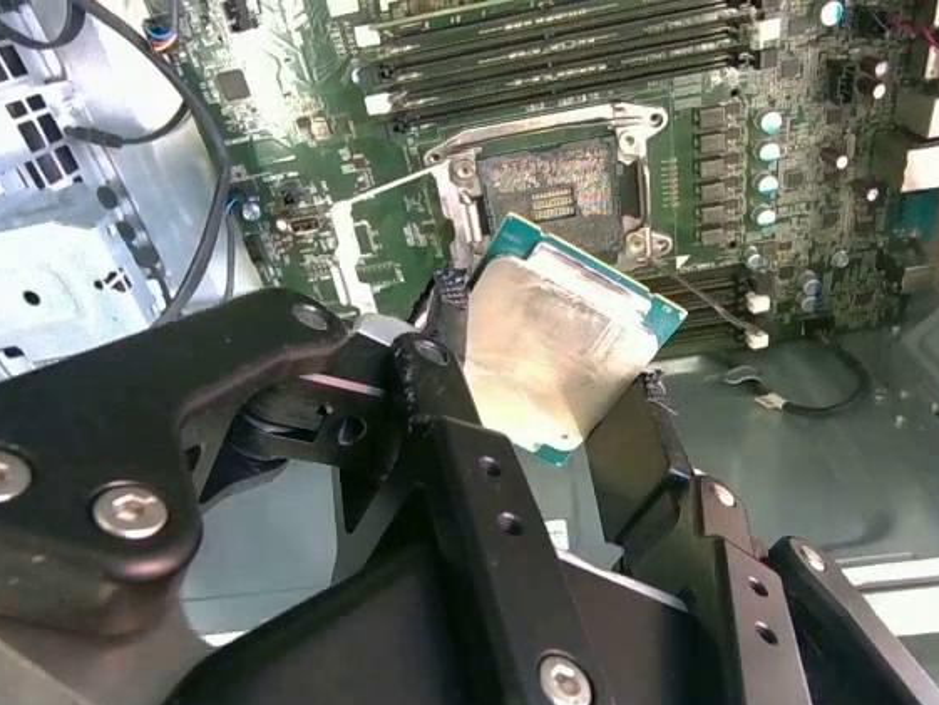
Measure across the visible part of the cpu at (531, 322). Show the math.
Physical size ≈ 4.3 cm
Edges: (473, 273), (618, 395)
Size in the image = √((618 - 473)² + (395 - 273)²) = 189 px
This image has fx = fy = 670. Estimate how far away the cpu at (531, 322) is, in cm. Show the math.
Depth = focal length × physical size / size in the image = 670 × 4.3 / 189 = 15.2 cm
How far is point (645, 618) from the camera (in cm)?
8.5
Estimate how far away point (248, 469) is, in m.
0.096
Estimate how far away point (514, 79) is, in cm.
26.5
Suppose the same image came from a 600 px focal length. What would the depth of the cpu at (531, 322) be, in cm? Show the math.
Depth = focal length × physical size / size in the image = 600 × 4.3 / 189 = 13.7 cm
